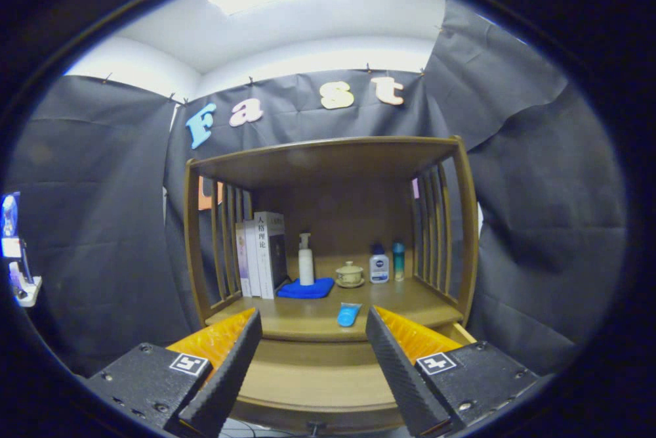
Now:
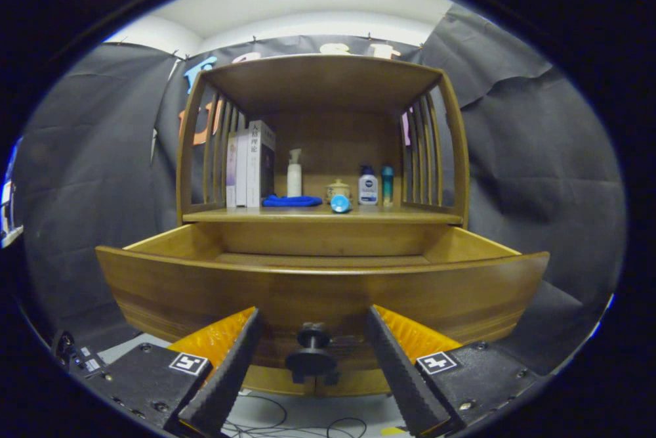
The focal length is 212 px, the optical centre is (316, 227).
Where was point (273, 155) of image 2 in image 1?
[283, 239]
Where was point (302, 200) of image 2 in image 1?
[315, 292]
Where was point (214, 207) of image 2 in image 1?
[232, 300]
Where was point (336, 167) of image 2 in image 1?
[347, 246]
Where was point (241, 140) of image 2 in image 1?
[248, 233]
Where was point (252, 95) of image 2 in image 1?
[254, 179]
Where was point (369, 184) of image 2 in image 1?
[379, 264]
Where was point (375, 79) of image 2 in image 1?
[382, 157]
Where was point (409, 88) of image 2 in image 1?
[420, 160]
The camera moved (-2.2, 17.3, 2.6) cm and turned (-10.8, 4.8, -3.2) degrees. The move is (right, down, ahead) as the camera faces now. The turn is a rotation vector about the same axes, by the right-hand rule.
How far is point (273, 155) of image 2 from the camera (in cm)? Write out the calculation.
Same point in image 1: (283, 239)
Lens distortion: too large to triangulate
Depth by eye ~ 65.4 cm
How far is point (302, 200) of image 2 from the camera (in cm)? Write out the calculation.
Same point in image 1: (315, 292)
Lens distortion: too large to triangulate
Depth by eye ~ 55.4 cm
